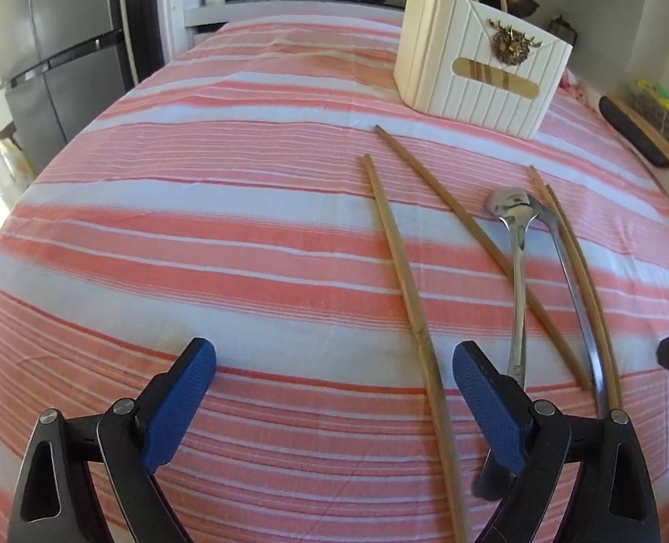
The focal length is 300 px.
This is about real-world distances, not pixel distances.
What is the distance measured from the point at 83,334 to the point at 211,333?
0.237ft

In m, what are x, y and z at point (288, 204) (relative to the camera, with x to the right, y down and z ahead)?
(-0.026, -0.038, 0.168)

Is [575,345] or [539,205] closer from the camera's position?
[575,345]

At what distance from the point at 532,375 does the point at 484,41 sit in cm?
26.0

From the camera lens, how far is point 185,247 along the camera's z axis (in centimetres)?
14.5

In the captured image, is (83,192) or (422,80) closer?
(83,192)

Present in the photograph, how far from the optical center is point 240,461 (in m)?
0.092

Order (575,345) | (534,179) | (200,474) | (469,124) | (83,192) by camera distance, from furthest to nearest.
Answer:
(469,124), (534,179), (83,192), (575,345), (200,474)

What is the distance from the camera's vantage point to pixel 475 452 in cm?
9.9

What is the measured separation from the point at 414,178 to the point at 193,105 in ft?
0.707

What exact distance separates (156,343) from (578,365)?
0.690 ft

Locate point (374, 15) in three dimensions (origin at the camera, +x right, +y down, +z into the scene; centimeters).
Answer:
(8.8, -55.1, 48.3)

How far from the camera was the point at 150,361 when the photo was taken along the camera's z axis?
11.0 centimetres

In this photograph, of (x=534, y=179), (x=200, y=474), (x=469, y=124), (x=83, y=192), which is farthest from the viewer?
(x=469, y=124)

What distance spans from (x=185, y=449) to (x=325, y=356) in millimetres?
69

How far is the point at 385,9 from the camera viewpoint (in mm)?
475

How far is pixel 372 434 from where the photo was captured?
0.103 m

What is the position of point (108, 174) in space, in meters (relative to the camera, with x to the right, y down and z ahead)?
(-0.172, -0.072, 0.176)

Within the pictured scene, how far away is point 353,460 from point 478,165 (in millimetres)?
220

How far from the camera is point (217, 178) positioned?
0.176 meters

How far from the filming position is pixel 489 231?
6.72 inches

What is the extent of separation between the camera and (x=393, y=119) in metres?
0.239

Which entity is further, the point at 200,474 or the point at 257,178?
the point at 257,178
